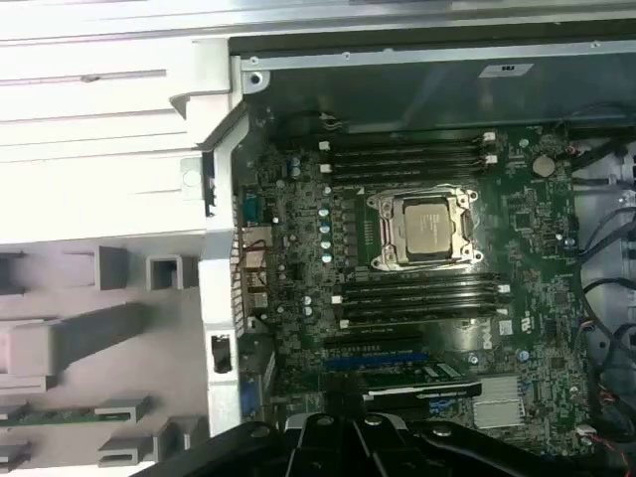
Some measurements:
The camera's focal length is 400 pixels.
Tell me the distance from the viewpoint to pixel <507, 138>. 366 mm
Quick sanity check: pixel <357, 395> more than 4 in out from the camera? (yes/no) yes
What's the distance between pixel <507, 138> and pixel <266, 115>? 227 mm
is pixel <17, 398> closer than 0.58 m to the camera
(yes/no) yes
